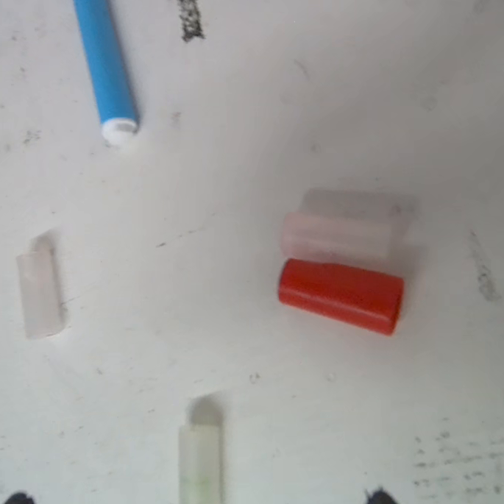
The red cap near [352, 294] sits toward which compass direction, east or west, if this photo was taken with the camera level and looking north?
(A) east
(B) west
A
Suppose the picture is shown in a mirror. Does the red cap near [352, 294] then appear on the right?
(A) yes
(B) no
B
